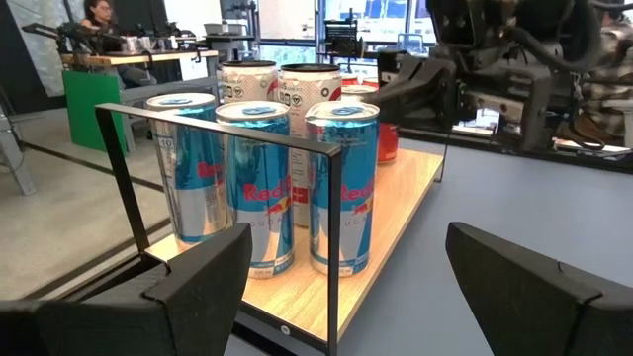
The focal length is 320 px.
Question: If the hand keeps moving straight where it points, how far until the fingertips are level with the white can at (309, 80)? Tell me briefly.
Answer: The white can at (309, 80): 18.2 cm.

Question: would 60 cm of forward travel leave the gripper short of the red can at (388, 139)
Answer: No.

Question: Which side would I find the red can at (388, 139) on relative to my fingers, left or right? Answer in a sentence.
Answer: I'd say right.

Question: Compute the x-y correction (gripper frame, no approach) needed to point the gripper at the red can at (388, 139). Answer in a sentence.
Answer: Go 8.8 cm right and 4.6 cm down.

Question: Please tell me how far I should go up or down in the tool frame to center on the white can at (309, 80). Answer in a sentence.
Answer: The white can at (309, 80) is 4.4 cm up.

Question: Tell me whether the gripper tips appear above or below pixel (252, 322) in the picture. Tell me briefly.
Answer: The gripper tips appear above pixel (252, 322) in the picture.

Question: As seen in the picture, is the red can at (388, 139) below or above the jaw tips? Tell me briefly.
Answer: In the picture, the red can at (388, 139) is above the jaw tips.

